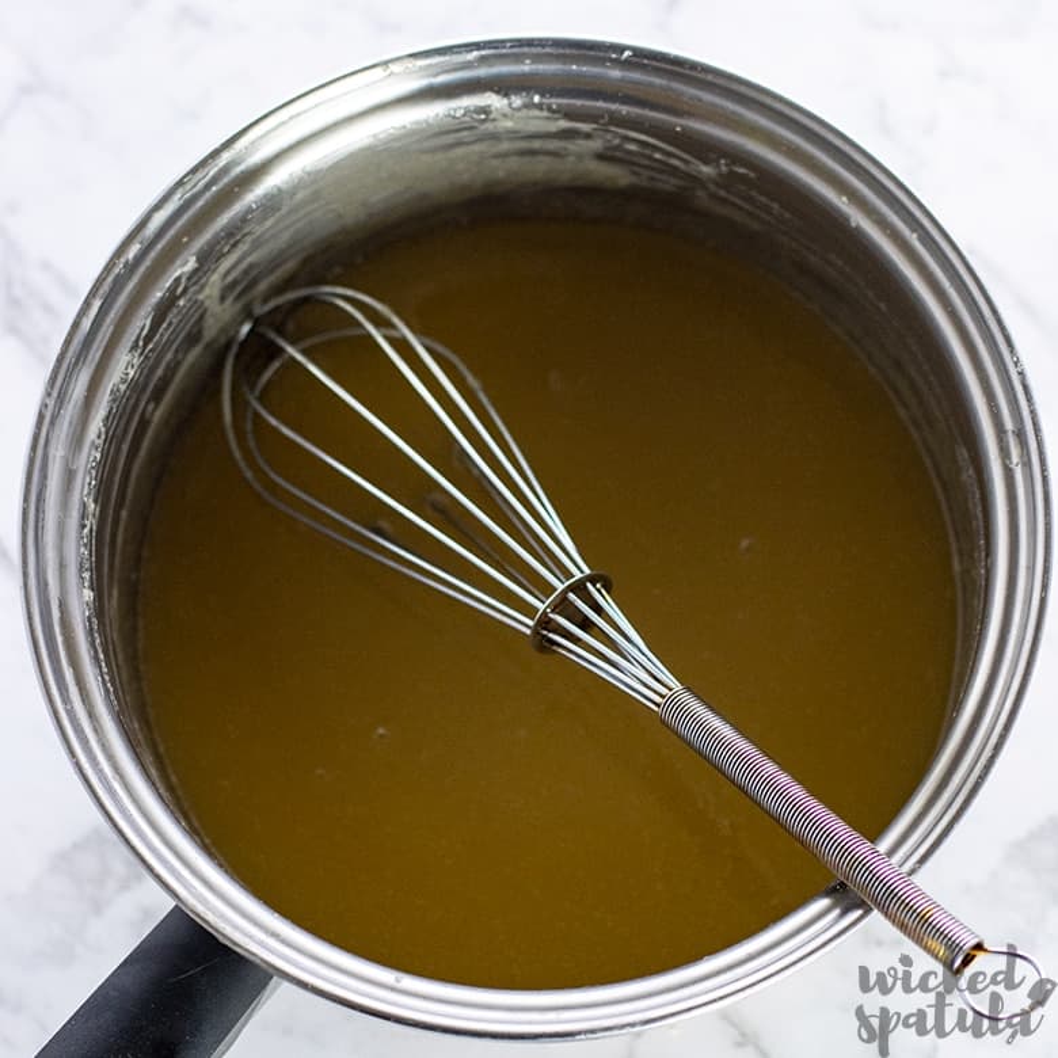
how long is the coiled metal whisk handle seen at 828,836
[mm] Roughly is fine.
83 millimetres
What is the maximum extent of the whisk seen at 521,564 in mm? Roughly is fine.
218 millimetres
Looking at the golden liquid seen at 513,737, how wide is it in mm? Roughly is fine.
167 millimetres
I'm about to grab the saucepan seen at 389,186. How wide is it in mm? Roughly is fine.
198 millimetres
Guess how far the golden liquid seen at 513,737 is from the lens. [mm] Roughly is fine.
502 millimetres
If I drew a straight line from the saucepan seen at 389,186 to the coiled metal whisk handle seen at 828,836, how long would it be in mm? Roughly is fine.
179 millimetres
